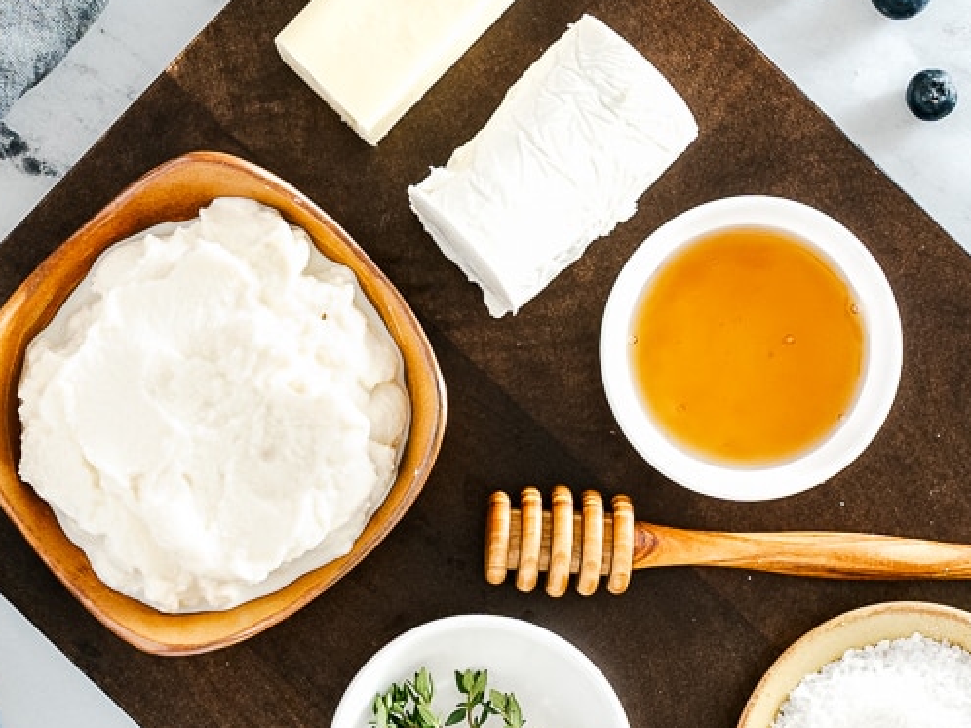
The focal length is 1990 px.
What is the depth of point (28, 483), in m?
0.486
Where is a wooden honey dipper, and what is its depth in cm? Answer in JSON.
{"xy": [650, 545], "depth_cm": 49.1}
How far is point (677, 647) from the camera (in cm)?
50.8
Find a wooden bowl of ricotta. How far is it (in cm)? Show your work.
Location: (55, 293)
Edges: (84, 602), (285, 180)
Span in pixels = √((285 - 84)² + (602 - 180)²) = 467 px
Physical span ≈ 11.3 cm
Depth = focal length · physical span / span in pixels = 1990 · 11.3 / 467 = 48.2 cm
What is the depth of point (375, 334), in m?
0.483
